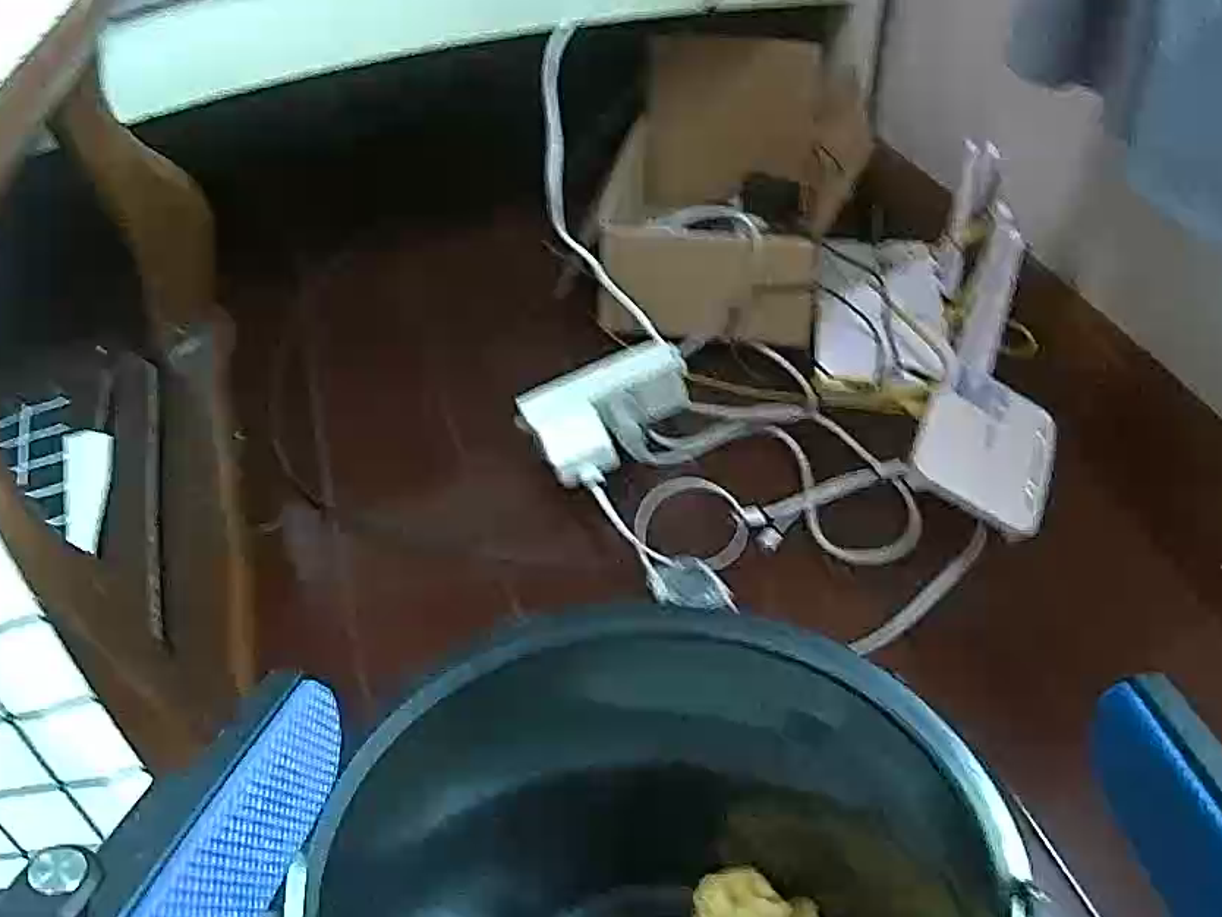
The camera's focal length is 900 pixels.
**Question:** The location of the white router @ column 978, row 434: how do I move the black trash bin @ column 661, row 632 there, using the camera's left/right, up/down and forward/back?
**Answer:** 0.235m right, then 0.068m up, then 0.380m forward

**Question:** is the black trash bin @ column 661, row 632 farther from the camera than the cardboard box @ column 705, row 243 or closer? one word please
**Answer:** closer

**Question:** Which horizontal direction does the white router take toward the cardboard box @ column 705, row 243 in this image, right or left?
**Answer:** left

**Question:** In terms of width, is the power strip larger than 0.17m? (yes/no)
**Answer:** no

